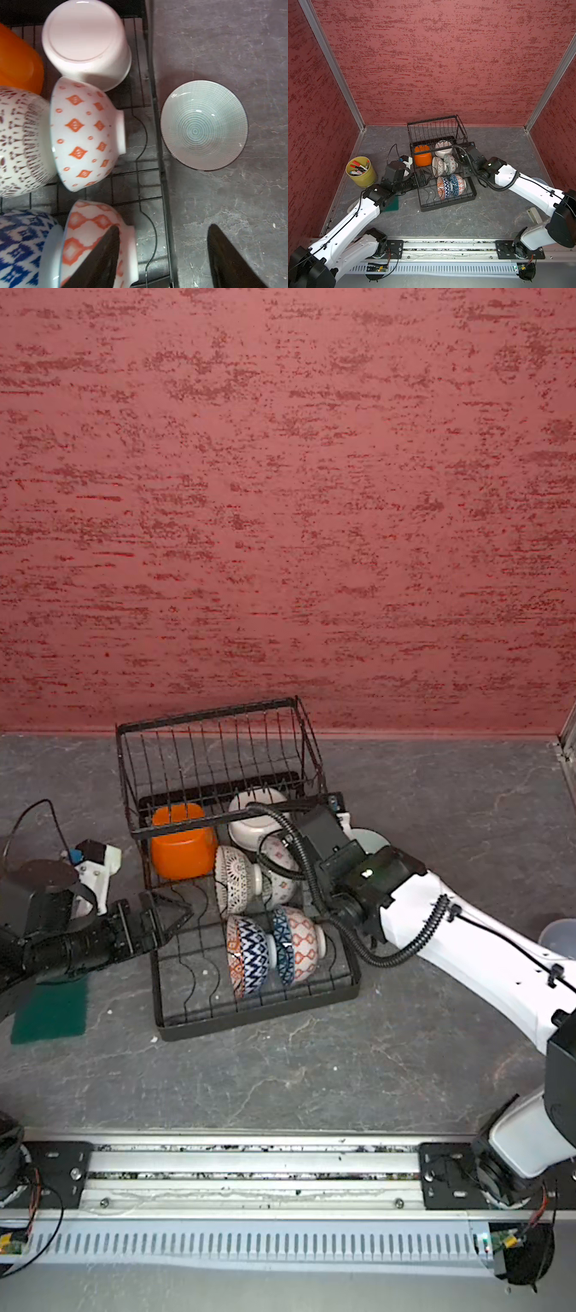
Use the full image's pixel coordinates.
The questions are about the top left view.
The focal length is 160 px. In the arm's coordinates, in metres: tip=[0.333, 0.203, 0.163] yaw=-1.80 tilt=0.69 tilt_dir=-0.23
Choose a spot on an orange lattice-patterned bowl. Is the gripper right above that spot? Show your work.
Orange lattice-patterned bowl: at (82, 222)
Spot straight below the gripper: (159, 202)
Offset right in the image: about -0.068 m
Offset up in the image: about -0.004 m
Image right, in the arm's axes = (cos(yaw), sin(yaw)) = (cos(-1.80), sin(-1.80)) = (-0.227, -0.974)
Image up, in the arm's axes = (-sin(yaw), cos(yaw)) = (0.974, -0.227)
Move = offset right * image right + offset up * image up = -0.068 * (-0.227, -0.974) + (-0.004) * (0.974, -0.227) = (0.012, 0.067) m
New position = tip + move = (0.333, 0.203) + (0.012, 0.067) = (0.345, 0.270) m
Distance to move = sqrt(0.012^2 + 0.067^2) = 0.068 m
Lined up (within 0.02 m)? 0.068 >= 0.02, so no
